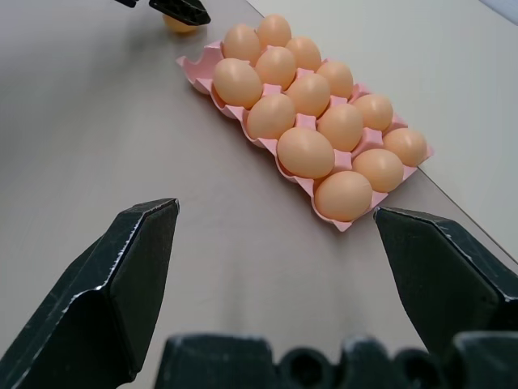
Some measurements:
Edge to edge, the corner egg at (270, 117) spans 4.0 cm.
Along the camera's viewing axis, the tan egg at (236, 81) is 28.4 cm out.
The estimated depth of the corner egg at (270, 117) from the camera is 27.0 cm.
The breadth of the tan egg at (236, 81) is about 4.6 cm.
